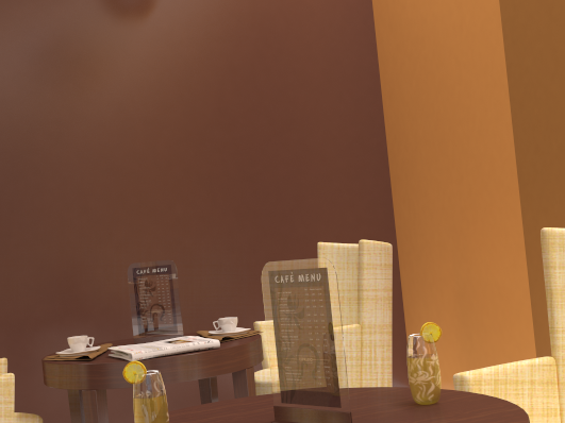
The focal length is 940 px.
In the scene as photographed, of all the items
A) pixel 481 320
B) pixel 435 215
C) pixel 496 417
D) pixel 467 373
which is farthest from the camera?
pixel 435 215

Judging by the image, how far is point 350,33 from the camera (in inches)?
220

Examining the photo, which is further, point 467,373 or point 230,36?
point 230,36

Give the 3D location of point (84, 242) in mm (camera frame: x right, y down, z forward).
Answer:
(-1079, 171, 5087)

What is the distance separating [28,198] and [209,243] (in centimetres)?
103

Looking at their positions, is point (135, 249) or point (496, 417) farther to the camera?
point (135, 249)

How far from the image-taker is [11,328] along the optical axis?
16.2ft

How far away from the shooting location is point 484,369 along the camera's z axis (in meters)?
2.45

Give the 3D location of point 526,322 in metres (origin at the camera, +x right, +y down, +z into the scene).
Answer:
(1.06, 0.48, 4.16)

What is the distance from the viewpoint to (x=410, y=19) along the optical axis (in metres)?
5.10

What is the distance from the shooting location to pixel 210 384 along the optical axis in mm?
4049

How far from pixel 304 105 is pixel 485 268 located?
1.56 m

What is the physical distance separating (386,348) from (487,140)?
1.09 metres

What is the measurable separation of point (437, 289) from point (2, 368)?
2.36 meters

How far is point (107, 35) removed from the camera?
17.0ft

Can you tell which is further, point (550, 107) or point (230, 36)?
point (230, 36)

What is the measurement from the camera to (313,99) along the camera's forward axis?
5502mm

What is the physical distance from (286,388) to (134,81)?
354 cm

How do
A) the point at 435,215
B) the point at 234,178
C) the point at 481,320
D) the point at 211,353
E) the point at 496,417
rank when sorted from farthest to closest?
the point at 234,178
the point at 435,215
the point at 481,320
the point at 211,353
the point at 496,417

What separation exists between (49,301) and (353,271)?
5.59 feet

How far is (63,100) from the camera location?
16.7 ft

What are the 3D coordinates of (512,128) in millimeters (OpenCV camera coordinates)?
(985, -359, 4131)

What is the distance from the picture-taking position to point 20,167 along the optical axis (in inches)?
197
